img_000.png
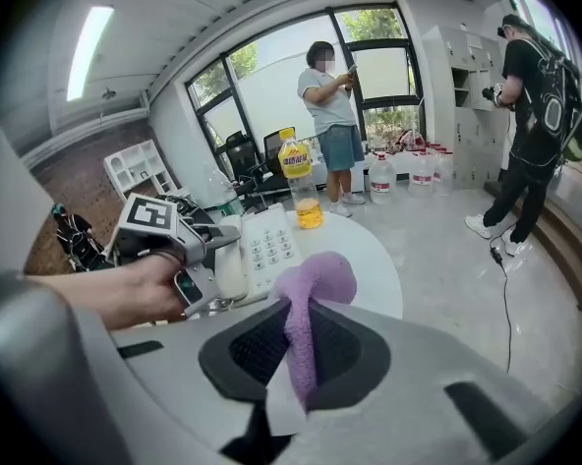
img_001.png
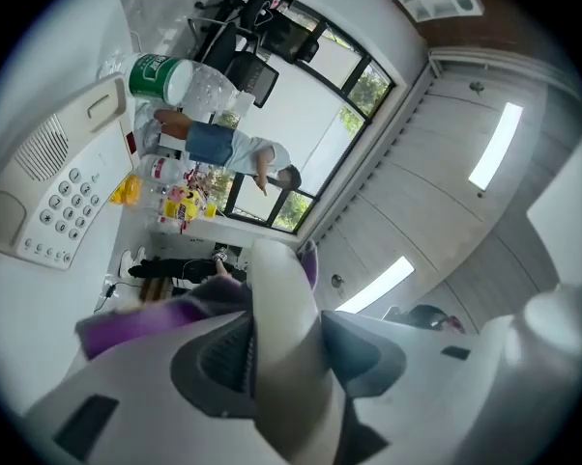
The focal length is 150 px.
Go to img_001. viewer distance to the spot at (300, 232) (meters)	3.15
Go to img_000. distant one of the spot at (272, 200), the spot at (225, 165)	spot at (225, 165)
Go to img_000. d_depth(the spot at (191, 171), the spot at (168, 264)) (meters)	2.42
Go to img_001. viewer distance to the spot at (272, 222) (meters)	2.92
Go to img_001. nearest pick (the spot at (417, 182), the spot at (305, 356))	spot at (305, 356)
